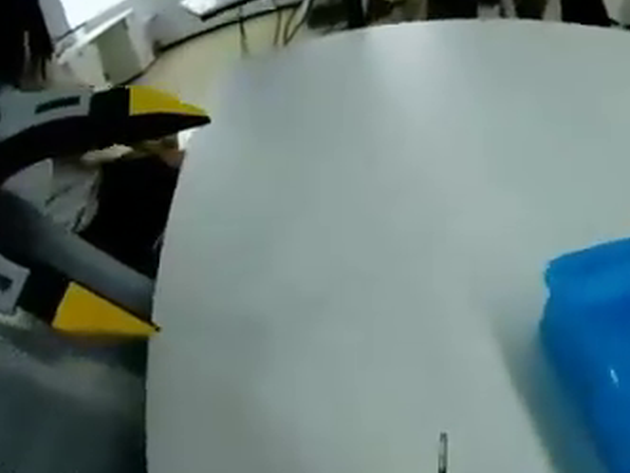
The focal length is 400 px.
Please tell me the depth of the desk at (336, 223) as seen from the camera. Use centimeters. 28.7
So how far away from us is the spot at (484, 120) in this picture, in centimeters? 34.6
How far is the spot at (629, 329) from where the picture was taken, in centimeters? 17.4
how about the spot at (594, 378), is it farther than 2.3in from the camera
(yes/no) yes
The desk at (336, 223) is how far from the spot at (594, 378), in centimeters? 19.7
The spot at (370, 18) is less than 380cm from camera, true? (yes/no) yes
